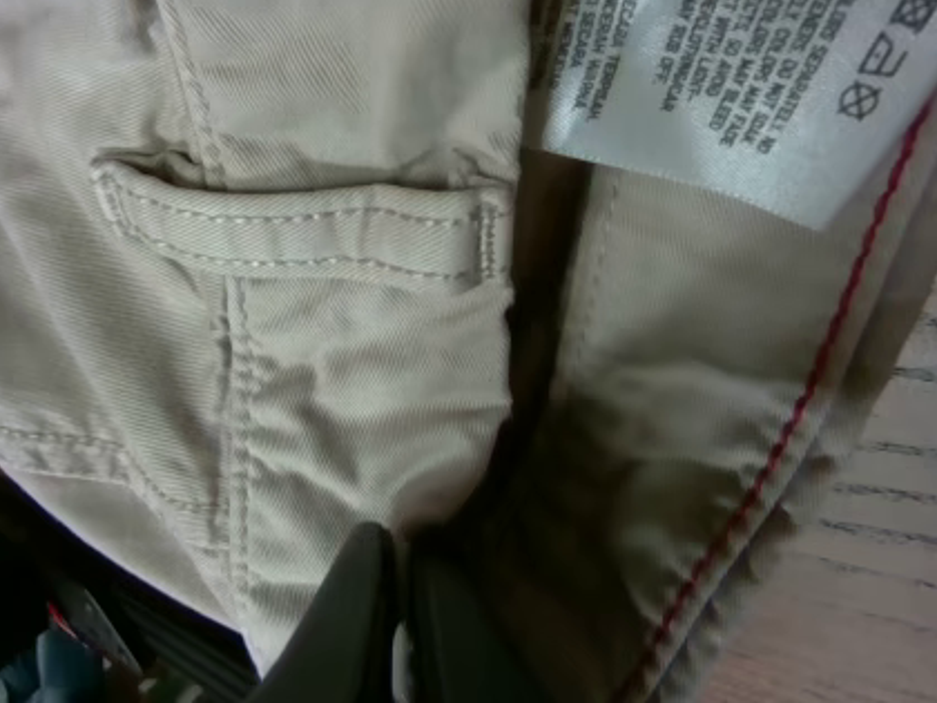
**Question:** Toward which side of the frame must the fabric @ (105, 132) be moved to get to the white label? Choose left or right.
[A] left [B] right
**Answer:** B

**Question:** Seen from the camera, does the white label have to move closer or farther to get over to the fabric @ (105, 132)?
[A] farther [B] closer
**Answer:** A

